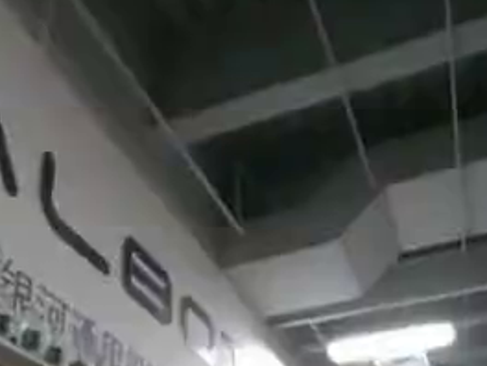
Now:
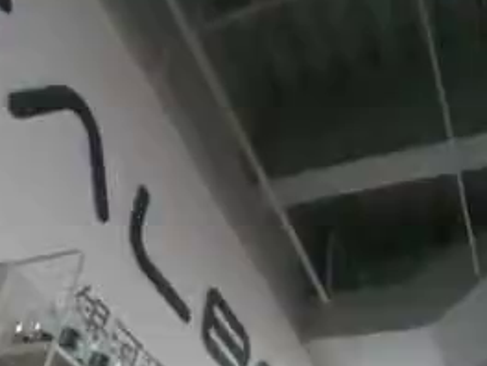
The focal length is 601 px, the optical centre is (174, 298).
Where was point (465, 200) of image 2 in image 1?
[354, 120]
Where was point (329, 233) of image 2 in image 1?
[234, 163]
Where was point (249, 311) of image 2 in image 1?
[167, 251]
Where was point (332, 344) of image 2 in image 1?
[250, 268]
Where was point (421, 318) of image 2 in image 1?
[327, 233]
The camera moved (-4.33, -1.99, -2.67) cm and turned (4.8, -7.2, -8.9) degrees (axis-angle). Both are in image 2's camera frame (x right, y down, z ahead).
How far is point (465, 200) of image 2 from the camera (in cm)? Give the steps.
Same point in image 1: (354, 120)
Lens distortion: small
With the camera's turn undone = (354, 120) rotated by (-4.8, 7.2, 8.9) degrees = (458, 203)
Disparity in x = 458 - 465 = -7 px, too small to triangulate
Depth by eye: about 253.5 cm
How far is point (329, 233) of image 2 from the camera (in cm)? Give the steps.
Same point in image 1: (234, 163)
Lens distortion: small
With the camera's turn undone = (234, 163) rotated by (-4.8, 7.2, 8.9) degrees = (327, 229)
Disparity in y = 229 - 233 = -4 px, too small to triangulate
Depth by eye: about 290.3 cm
